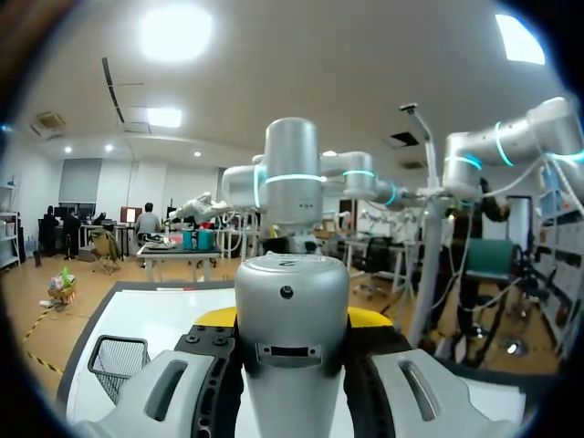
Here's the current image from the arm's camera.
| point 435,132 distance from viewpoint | 2.21 m |
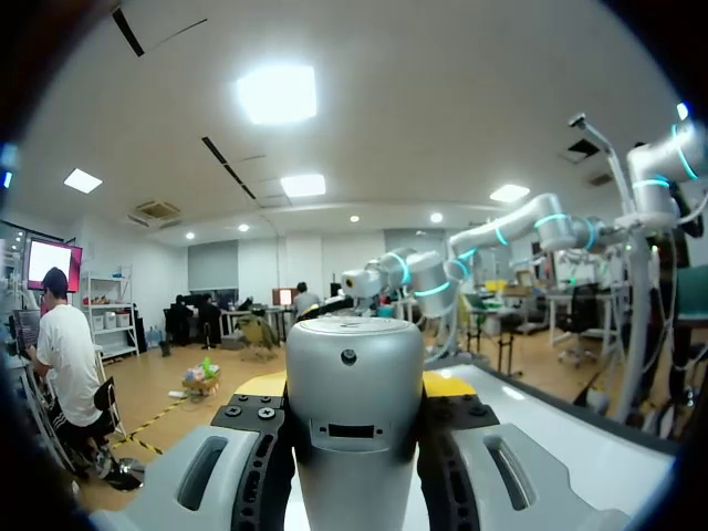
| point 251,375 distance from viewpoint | 2.68 m |
